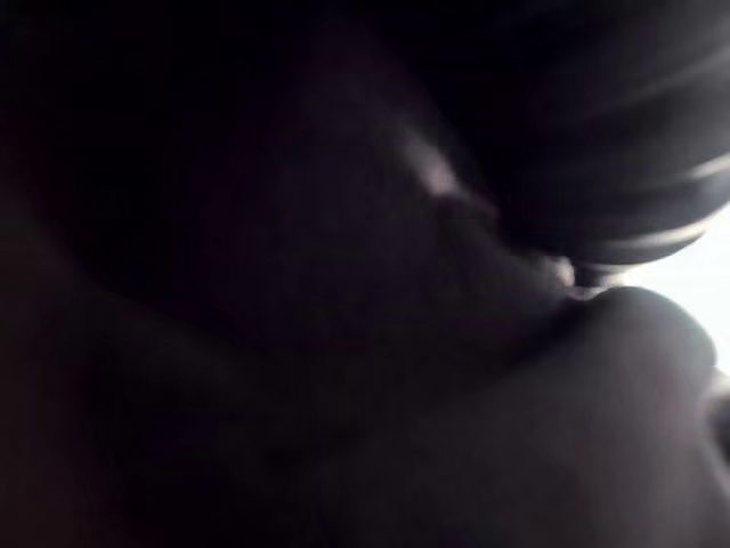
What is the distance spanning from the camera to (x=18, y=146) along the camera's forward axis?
5.8cm

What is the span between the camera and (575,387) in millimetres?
61

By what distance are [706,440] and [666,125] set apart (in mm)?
61

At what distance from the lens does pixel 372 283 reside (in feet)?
0.224

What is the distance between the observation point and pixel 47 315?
0.180ft

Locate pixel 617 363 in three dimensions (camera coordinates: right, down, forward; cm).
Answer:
(4.4, 1.2, 6.4)

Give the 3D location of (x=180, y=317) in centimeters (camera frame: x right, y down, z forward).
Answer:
(-3.3, 0.4, 6.1)

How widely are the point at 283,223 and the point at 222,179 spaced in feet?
0.044

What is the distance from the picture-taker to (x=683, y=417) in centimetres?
6.2

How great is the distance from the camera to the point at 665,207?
78 millimetres

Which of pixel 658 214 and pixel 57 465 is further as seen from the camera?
pixel 658 214

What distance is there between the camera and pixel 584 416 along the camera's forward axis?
0.058 m

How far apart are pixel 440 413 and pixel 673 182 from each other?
72 mm

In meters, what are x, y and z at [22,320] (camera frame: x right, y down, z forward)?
(-0.060, 0.005, 0.061)

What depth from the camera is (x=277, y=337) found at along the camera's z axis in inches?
2.40

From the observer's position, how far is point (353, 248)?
7.1 centimetres

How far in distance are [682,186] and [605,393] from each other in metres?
0.051

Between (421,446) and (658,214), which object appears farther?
(658,214)

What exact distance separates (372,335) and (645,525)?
0.057 m

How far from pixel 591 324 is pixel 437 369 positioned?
0.032m
